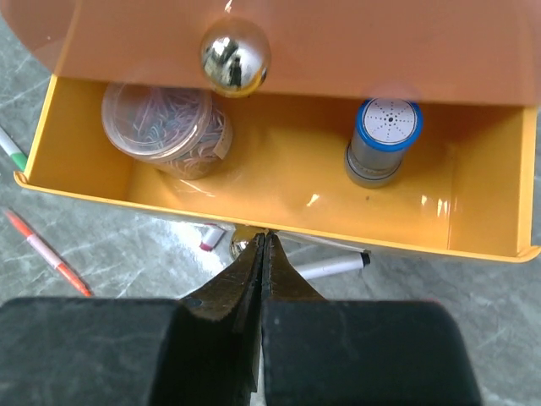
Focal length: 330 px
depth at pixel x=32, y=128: 37 cm.
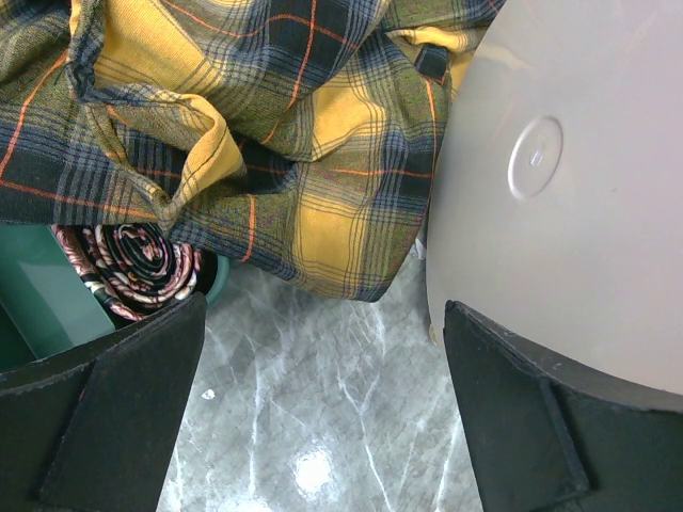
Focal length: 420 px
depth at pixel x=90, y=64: 15 cm.
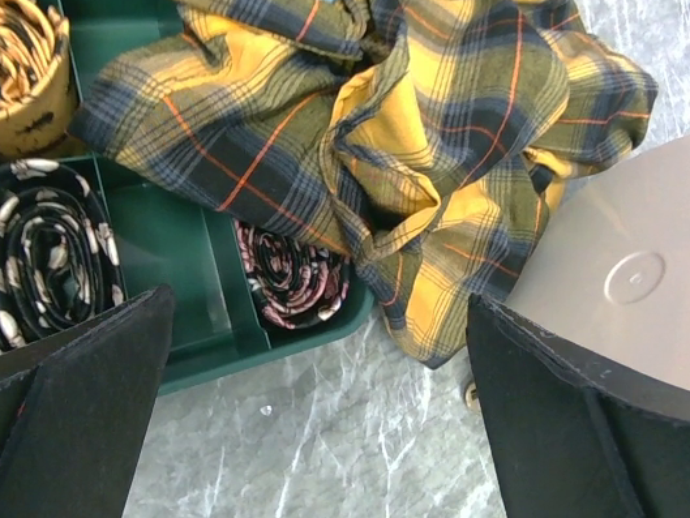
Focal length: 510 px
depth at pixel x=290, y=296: 30 cm.
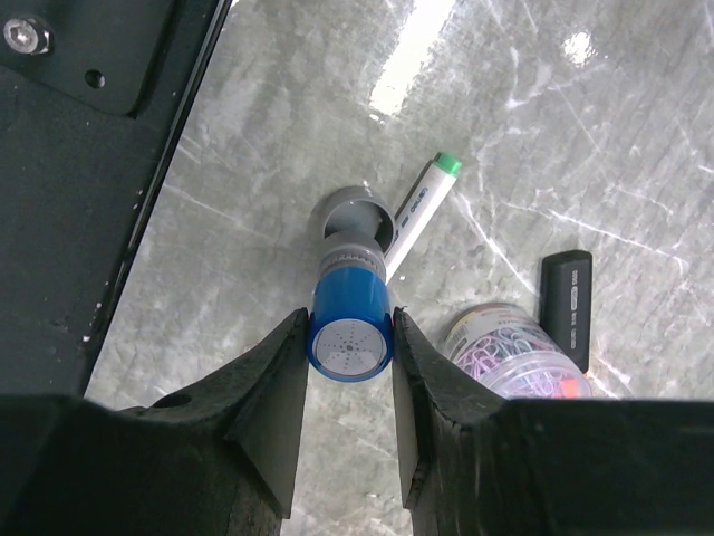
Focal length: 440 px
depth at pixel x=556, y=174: 21 cm.
